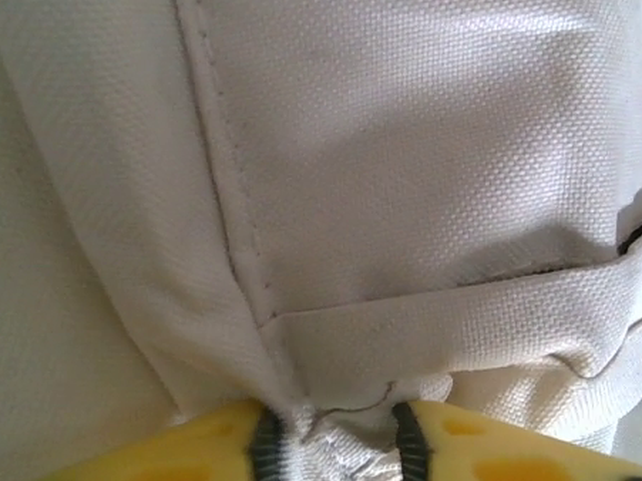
From the camera, how far is the spot at x=182, y=339?
[A] 0.053 m
[B] 0.033 m
[C] 0.084 m
[D] 0.021 m
Answer: [C]
For this image, determine the depth of the spot at x=113, y=440.
[A] 0.182 m
[B] 0.093 m
Answer: [B]
What depth would a depth sensor at the camera report for the spot at x=221, y=477?
[A] 0.067 m
[B] 0.034 m
Answer: [A]
Length of the straight line joining the spot at x=113, y=440 and the spot at x=182, y=339?
[A] 0.042 m
[B] 0.024 m
[C] 0.072 m
Answer: [B]
